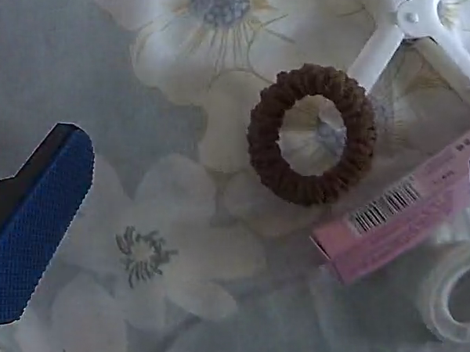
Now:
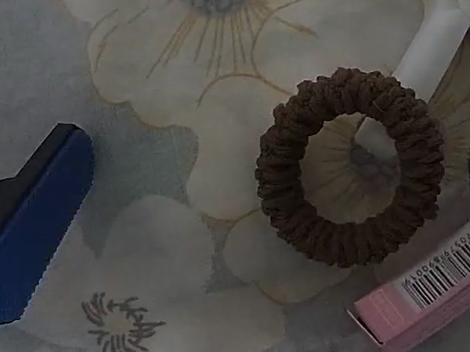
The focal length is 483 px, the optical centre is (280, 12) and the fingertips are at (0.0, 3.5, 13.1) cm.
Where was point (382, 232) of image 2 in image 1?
[335, 181]
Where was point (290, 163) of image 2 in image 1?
[271, 129]
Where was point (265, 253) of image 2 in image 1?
[253, 198]
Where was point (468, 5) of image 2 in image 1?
[405, 21]
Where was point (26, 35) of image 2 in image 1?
[80, 38]
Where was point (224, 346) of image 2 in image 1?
[220, 270]
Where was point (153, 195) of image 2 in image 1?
[173, 154]
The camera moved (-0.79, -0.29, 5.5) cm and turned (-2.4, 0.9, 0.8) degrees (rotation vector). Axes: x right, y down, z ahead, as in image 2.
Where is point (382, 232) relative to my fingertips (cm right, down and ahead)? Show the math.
Match in image 1: (335, 181)
Lens distortion: too large to triangulate
Depth ≈ 11.4 cm
Right of the camera ≈ 2.7 cm
Down from the camera ≈ 5.7 cm
From the fingertips = (right, down, depth) - fingertips = (2.7, 5.7, 11.4) - (0.0, 3.5, 13.1) = (2.7, 2.2, -1.7) cm
Between the fingers? maybe
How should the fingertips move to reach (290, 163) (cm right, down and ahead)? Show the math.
Match in image 1: (271, 129)
Lens distortion: small
With the camera's turn undone = (271, 129) rotated by (2.4, -0.9, -0.8) degrees = (265, 108)
Shift in y = 108 - 163 = -55 px
Pixels from centre = 108 - 12 = 96 px
Depth = (focal length · move down - pixels from centre · move ahead) / shift = (483 · (-0.29) - 96 · 5.5) / (-55) = (-140.07 - 528) / (-55) = -668.07 / (-55) = 12.1 cm
Right of the camera = (x - centre x) · depth / focal length = (290 - 280) · 12.1 / 483 = 0.3 cm
Down from the camera = (y - centre y) · depth / focal length = (163 - 12) · 12.1 / 483 = 3.8 cm
From the fingertips = (right, down, depth) - fingertips = (0.3, 3.8, 12.1) - (0.0, 3.5, 13.1) = (0.3, 0.3, -1.0) cm
Between the fingers? yes
